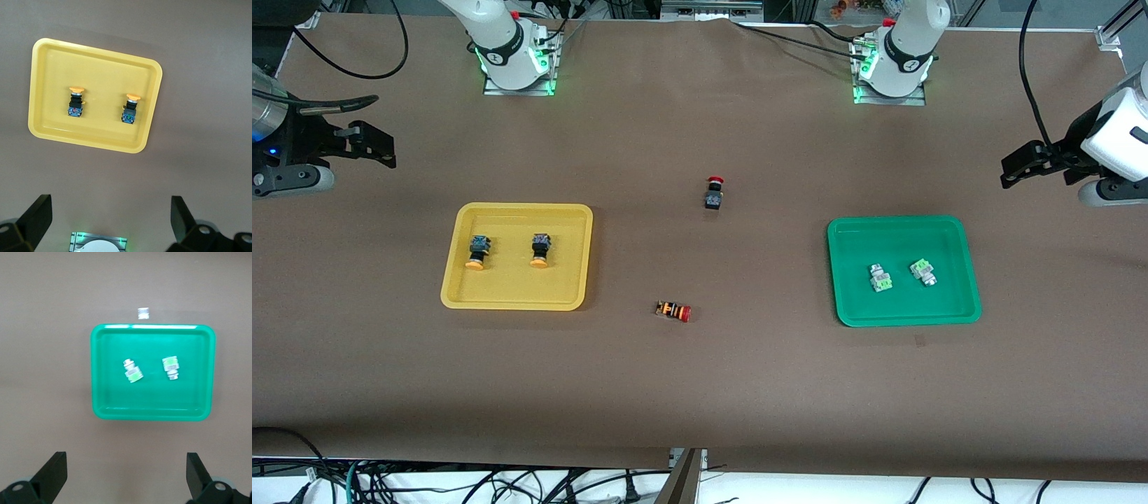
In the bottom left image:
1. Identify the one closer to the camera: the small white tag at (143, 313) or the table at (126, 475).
The small white tag
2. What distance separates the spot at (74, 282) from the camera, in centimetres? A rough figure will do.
56 centimetres
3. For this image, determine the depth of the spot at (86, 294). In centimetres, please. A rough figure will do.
56 centimetres
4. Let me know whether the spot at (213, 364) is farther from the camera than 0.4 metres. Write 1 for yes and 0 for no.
1
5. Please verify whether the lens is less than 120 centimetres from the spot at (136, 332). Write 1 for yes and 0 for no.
1
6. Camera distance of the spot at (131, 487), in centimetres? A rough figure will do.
66 centimetres
